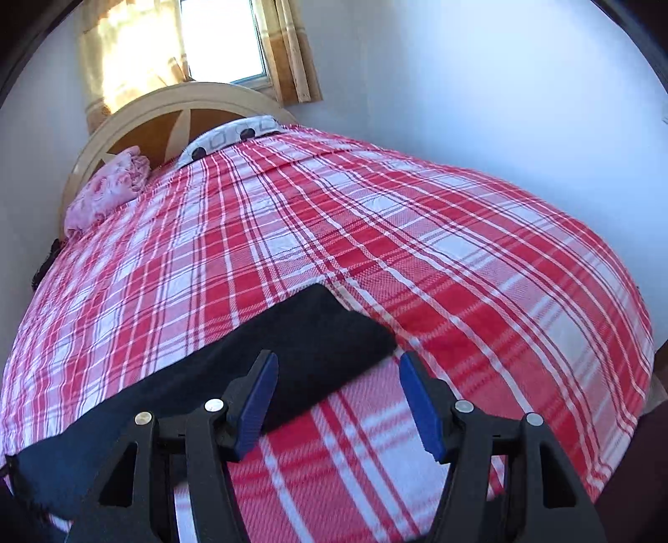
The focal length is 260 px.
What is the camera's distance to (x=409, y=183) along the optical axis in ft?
1.464

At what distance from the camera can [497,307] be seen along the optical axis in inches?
7.60

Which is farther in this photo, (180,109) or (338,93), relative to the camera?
(338,93)

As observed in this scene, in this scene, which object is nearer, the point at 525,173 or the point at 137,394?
the point at 137,394

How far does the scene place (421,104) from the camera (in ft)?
4.065

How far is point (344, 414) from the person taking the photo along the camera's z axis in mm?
155

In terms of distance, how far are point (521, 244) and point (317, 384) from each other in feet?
0.915

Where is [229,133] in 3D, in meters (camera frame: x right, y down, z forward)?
(-0.547, -0.787, 1.056)

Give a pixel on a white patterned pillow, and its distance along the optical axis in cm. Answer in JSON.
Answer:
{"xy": [234, 138], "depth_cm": 106.2}

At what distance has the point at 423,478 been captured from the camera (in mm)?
119

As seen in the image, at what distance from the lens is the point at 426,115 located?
126.2 centimetres

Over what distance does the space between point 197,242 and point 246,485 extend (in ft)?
1.354

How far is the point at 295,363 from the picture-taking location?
0.181 metres

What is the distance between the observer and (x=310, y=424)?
0.152 meters

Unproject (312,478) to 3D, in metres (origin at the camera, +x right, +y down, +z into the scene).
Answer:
(-0.015, 0.119, 0.126)

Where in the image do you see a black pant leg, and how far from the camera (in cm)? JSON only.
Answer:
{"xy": [240, 348], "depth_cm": 20.8}

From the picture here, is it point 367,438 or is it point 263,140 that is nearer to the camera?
point 367,438

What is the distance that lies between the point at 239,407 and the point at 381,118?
6.783ft

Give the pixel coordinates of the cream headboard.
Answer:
(138,109)

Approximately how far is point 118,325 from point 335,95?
1936 mm
